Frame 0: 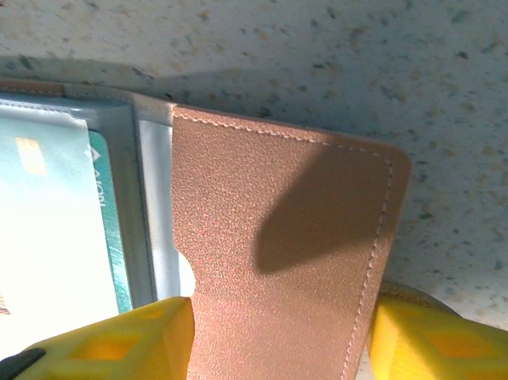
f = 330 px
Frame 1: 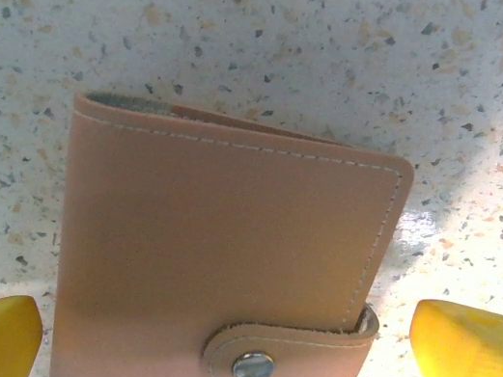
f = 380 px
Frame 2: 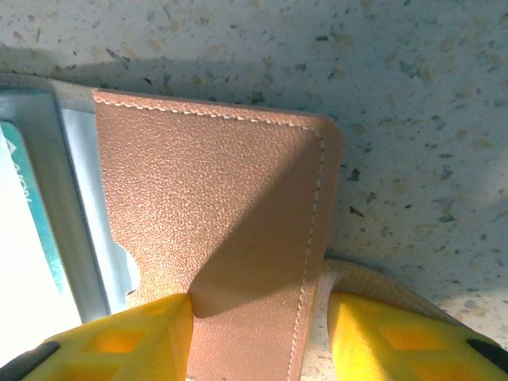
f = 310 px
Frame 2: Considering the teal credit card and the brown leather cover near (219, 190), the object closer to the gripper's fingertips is the brown leather cover.
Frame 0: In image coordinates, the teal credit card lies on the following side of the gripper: left.
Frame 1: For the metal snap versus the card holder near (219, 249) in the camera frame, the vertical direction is down.
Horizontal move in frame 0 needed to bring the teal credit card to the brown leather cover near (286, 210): right.
